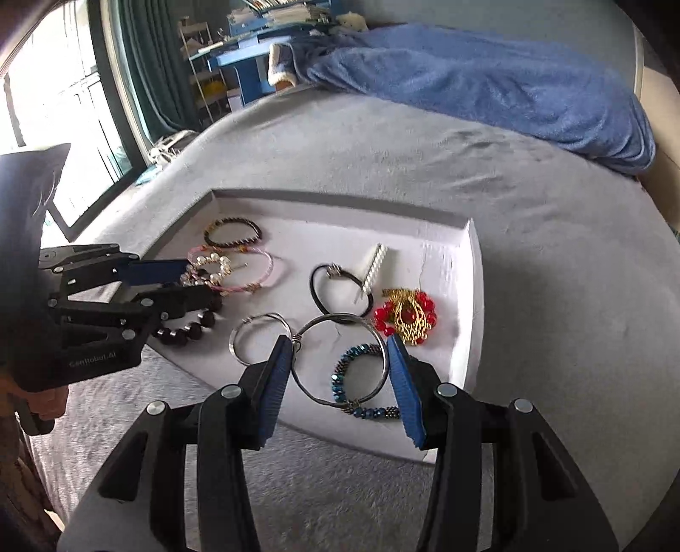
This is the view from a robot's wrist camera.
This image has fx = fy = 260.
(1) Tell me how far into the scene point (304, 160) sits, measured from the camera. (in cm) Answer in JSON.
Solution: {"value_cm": 38.0}
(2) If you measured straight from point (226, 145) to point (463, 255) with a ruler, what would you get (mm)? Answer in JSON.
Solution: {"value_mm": 501}
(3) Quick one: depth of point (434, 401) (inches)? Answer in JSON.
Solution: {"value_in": 2.8}
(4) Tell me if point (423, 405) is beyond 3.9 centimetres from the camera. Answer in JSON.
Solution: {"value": true}
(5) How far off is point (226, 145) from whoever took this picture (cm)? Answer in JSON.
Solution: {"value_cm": 46.5}
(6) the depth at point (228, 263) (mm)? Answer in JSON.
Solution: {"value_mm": 222}
